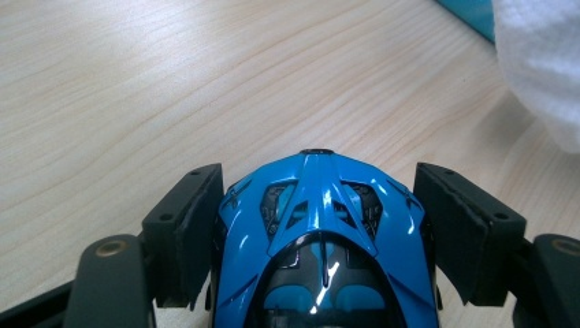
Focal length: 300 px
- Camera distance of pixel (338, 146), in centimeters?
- 15.3 cm.
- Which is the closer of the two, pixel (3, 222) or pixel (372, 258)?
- Pixel (372, 258).
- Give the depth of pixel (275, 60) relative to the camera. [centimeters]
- 17.8 cm.
